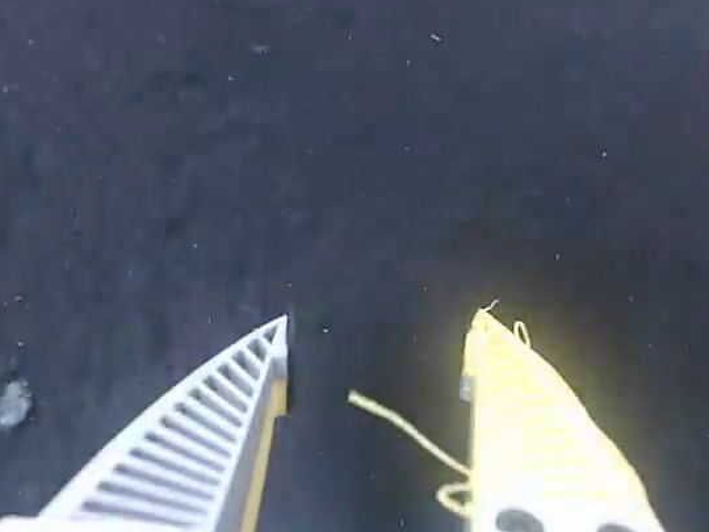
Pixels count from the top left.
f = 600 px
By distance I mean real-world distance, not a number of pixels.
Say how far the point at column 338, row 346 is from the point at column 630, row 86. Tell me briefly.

Best guess: 14.7 cm.

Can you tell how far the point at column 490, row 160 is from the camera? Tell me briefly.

The depth is 20.4 cm.

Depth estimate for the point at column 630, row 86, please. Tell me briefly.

About 22.0 cm from the camera.

